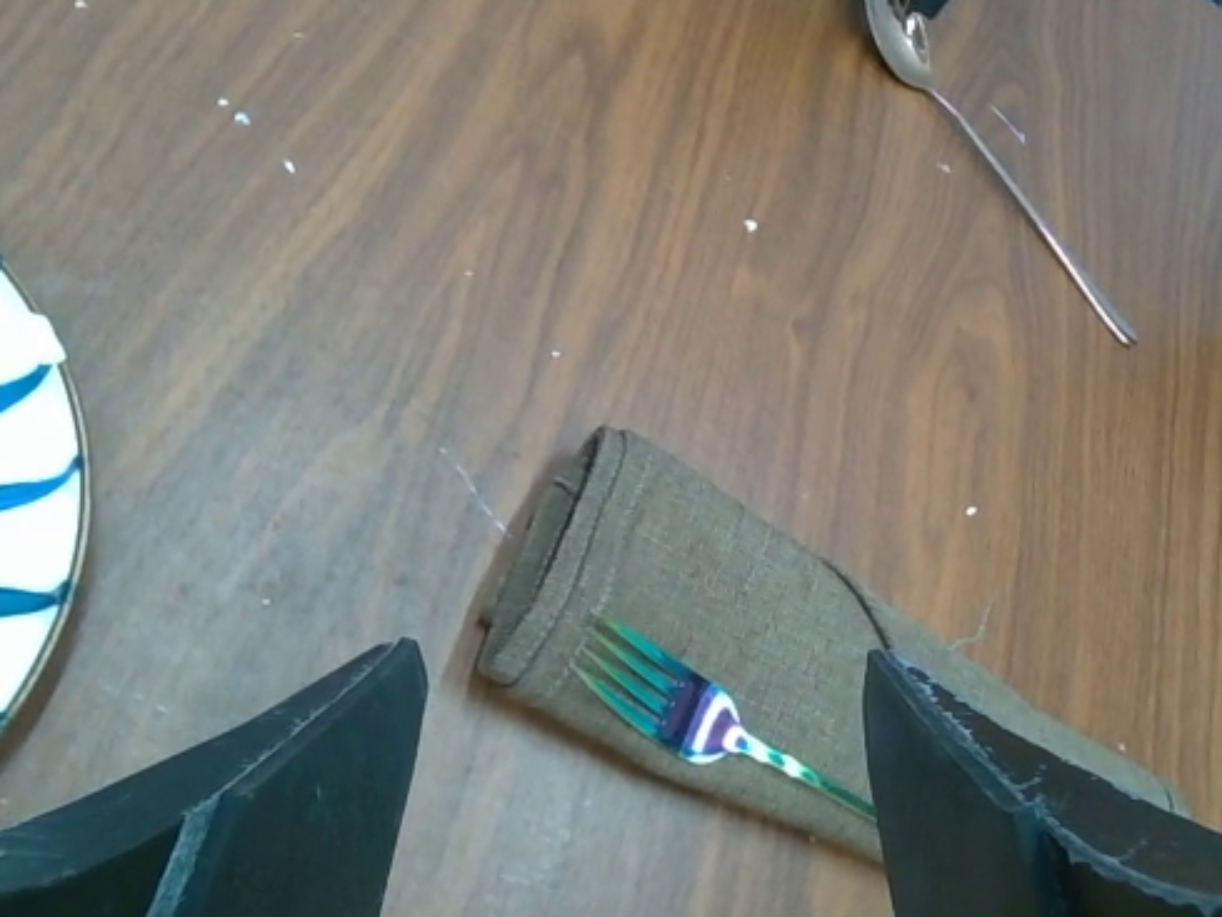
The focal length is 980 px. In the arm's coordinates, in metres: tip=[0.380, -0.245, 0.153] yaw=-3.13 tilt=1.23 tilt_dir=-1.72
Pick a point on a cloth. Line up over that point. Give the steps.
Cloth: pixel (635, 540)
Spot straight below the gripper: (451, 761)
Gap right in the image ≈ 0.043 m
Gap up in the image ≈ 0.061 m
Image right, in the arm's axes = (cos(yaw), sin(yaw)) = (cos(-3.13), sin(-3.13)) = (-1.000, -0.012)
Image up, in the arm's axes = (-sin(yaw), cos(yaw)) = (0.012, -1.000)
Move = gap right × image right + gap up × image up = 0.043 × (-1.000, -0.012) + 0.061 × (0.012, -1.000) = (-0.042, -0.062) m
Target = tip + move = (0.380, -0.245) + (-0.042, -0.062) = (0.338, -0.307) m
Length of the move = √((-0.042)² + (-0.062)²) = 0.075 m
Already lined up (within 0.02 m)? 0.075 ≥ 0.02, so no
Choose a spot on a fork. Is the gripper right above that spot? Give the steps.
Fork: pixel (658, 695)
Spot straight below the gripper: (451, 761)
Gap right in the image ≈ 0.052 m
Gap up in the image ≈ 0.017 m
Image right, in the arm's axes = (cos(yaw), sin(yaw)) = (cos(-3.13), sin(-3.13)) = (-1.000, -0.012)
Image up, in the arm's axes = (-sin(yaw), cos(yaw)) = (0.012, -1.000)
Move = gap right × image right + gap up × image up = 0.052 × (-1.000, -0.012) + 0.017 × (0.012, -1.000) = (-0.052, -0.018) m
Target = tip + move = (0.380, -0.245) + (-0.052, -0.018) = (0.328, -0.263) m
Length of the move = √((-0.052)² + (-0.018)²) = 0.055 m
Lined up (within 0.02 m)? 0.055 ≥ 0.02, so no
